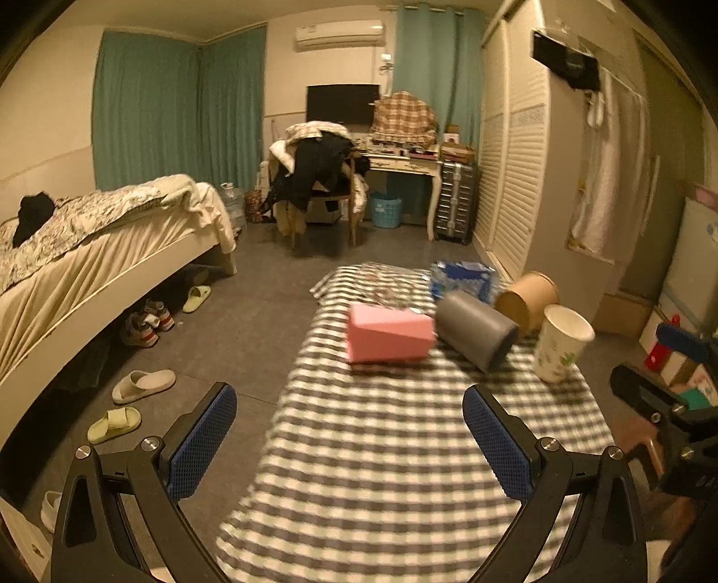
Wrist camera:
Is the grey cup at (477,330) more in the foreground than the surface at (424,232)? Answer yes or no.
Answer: Yes
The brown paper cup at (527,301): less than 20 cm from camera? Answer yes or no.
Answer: No
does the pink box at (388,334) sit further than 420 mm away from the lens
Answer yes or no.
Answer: No
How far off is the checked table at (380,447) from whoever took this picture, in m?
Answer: 0.228 m
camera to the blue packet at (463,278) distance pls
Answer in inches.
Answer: 15.8 in
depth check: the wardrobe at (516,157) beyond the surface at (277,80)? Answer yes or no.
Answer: No
